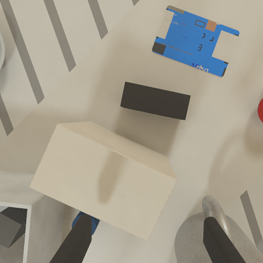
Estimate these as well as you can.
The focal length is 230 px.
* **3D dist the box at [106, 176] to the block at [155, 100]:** 9.4 cm
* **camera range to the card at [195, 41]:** 25.8 cm
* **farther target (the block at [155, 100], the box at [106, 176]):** the block
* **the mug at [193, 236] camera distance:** 23.2 cm
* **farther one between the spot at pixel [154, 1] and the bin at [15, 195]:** the spot at pixel [154, 1]
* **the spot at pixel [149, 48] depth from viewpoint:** 26.3 cm
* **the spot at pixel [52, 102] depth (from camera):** 27.4 cm
